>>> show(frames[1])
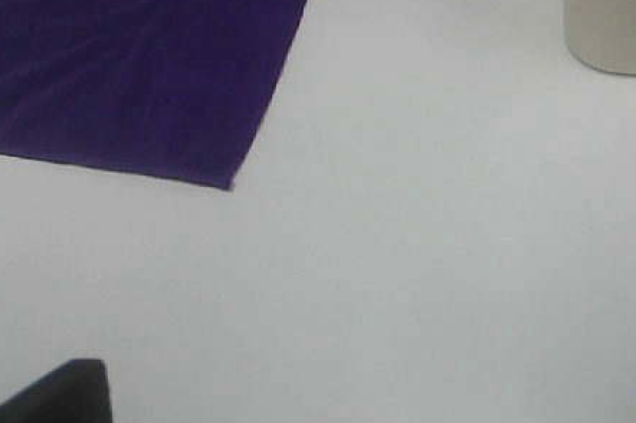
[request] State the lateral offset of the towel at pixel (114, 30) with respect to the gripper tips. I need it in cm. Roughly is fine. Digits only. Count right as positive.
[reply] -16
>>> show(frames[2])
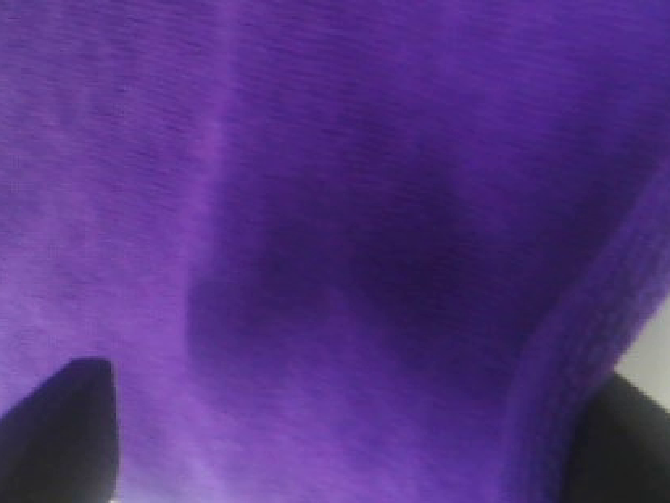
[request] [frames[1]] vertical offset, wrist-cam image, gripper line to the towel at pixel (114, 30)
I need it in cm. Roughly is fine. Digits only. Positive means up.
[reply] 2
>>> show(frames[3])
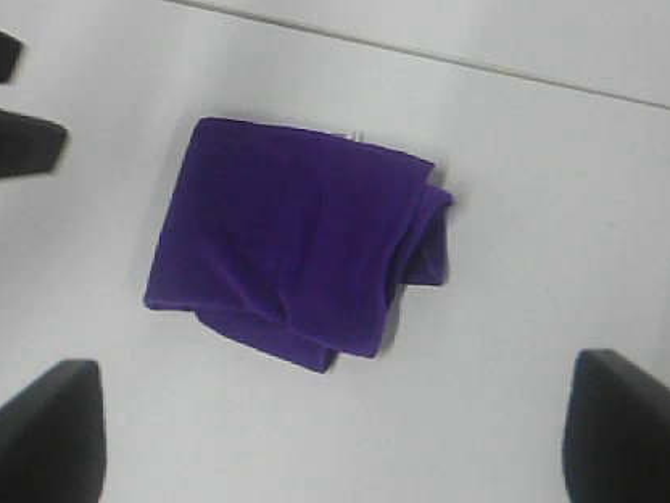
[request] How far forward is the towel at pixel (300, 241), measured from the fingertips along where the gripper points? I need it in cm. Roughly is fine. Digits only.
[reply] 35
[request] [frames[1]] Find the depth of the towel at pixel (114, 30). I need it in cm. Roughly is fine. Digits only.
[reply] 48
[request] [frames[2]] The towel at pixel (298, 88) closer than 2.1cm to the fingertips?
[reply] no
